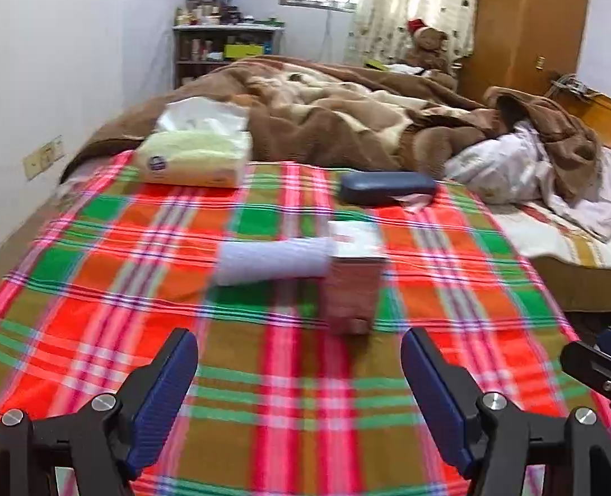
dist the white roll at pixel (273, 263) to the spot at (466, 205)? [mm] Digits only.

334

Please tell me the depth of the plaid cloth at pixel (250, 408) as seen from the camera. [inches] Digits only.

7.8

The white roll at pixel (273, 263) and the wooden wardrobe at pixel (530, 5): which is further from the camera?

wooden wardrobe

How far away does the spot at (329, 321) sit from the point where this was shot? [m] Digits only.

0.243

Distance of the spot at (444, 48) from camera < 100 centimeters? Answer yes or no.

no

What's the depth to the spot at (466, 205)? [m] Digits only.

0.462

